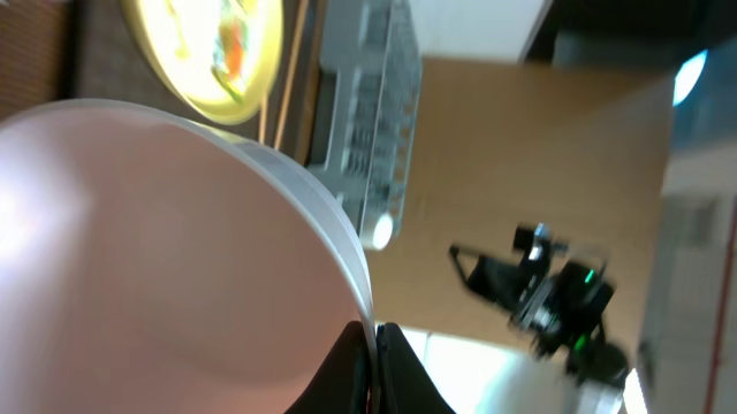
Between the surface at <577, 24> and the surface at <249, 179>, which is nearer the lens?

the surface at <249, 179>

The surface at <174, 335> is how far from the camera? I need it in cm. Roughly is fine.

~14cm

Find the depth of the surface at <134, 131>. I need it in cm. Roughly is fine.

~10cm

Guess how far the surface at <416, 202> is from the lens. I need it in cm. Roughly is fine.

~110cm

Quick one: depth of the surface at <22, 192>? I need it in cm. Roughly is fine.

~11cm

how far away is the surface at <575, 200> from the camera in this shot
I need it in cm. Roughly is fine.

~101cm

